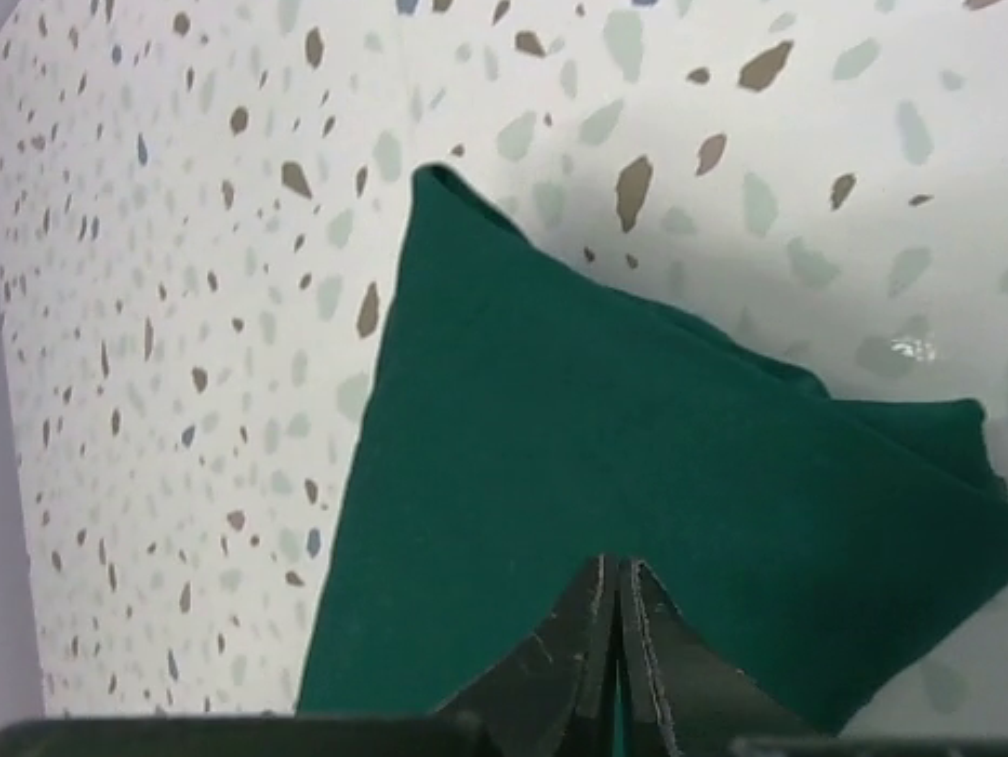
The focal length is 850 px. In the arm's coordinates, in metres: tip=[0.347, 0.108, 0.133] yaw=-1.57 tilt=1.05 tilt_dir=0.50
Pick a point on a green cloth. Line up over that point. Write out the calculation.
Green cloth: pixel (559, 418)
Spot straight below the gripper: (769, 551)
Offset right in the picture ≈ -0.064 m
Offset up in the picture ≈ 0.031 m
Picture right, in the arm's axes = (cos(yaw), sin(yaw)) = (cos(-1.57), sin(-1.57)) = (0.001, -1.000)
Picture up, in the arm's axes = (-sin(yaw), cos(yaw)) = (1.000, 0.001)
Move = offset right × picture right + offset up × picture up = -0.064 × (0.001, -1.000) + 0.031 × (1.000, 0.001) = (0.031, 0.064) m
Goal = tip + move = (0.347, 0.108) + (0.031, 0.064) = (0.378, 0.172) m
Length of the move = √(0.031² + 0.064²) = 0.071 m
Lined up before the move (within 0.02 m)? 0.071 ≥ 0.02, so no
